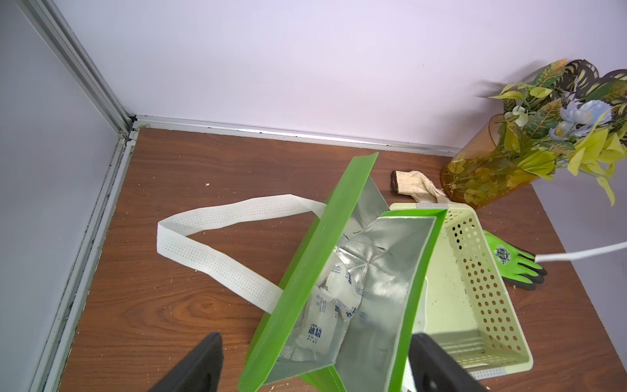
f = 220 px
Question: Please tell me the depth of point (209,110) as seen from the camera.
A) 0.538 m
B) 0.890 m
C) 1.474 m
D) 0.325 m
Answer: A

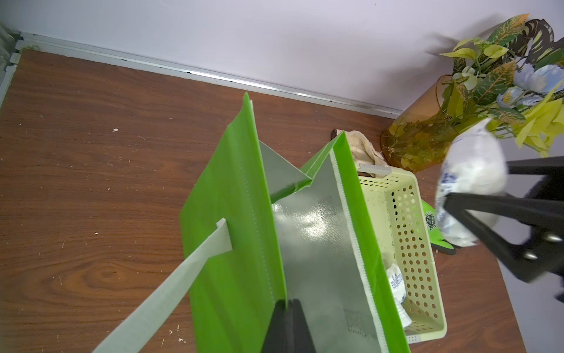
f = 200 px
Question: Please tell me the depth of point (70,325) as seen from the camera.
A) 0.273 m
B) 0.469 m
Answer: A

